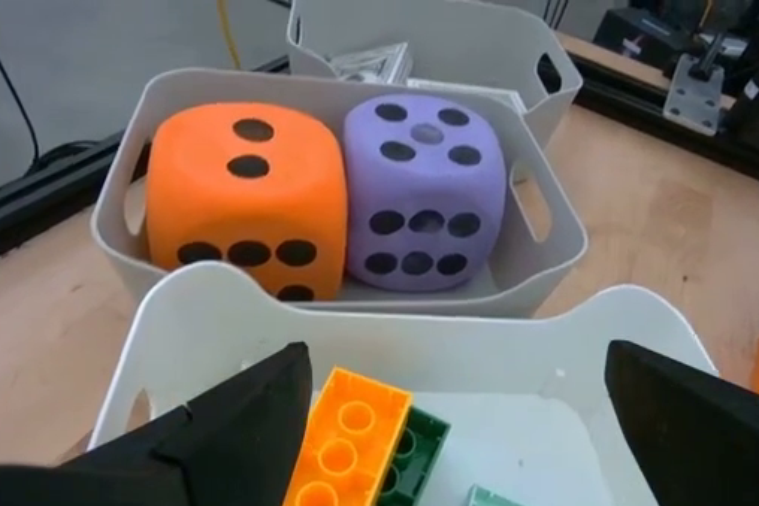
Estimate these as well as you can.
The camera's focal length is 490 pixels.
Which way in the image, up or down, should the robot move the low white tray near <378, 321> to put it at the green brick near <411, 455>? Down
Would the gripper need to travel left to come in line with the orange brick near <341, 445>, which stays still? Yes
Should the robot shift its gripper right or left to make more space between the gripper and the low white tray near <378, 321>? Right
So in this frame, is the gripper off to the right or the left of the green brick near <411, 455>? Right
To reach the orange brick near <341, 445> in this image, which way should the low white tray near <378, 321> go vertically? Down
